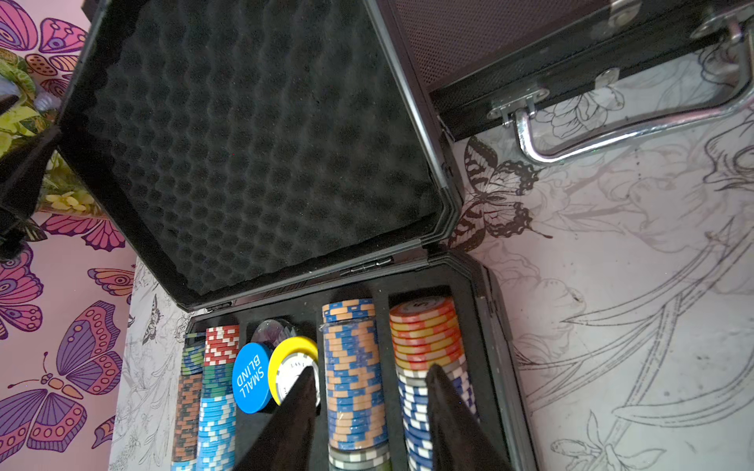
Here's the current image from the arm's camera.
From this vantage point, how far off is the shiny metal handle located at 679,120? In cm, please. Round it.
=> Maybe 14 cm.
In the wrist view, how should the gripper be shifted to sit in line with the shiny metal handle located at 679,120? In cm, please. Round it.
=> You'd go 16 cm right and 7 cm up.
